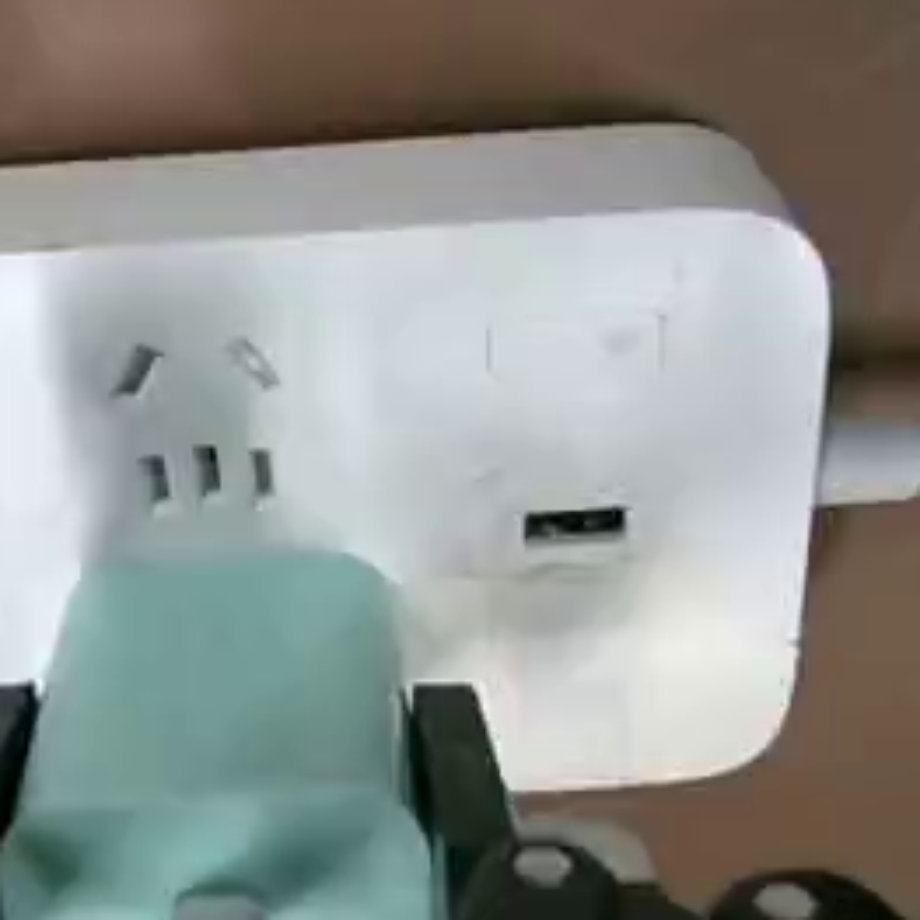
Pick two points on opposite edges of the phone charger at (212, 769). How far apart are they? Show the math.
Physical size ~ 3.7 cm
Edges: (26, 769), (407, 769)
Apparent size = 407 - 26 = 381 px
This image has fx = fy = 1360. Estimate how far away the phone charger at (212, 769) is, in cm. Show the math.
Depth = focal length * physical size / apparent size = 1360 * 3.7 / 381 = 13.2 cm
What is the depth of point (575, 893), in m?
0.102
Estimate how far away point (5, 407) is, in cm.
16.0
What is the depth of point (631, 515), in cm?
16.5
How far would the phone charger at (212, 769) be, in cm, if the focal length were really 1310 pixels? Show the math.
Depth = focal length * physical size / apparent size = 1310 * 3.7 / 381 = 12.7 cm
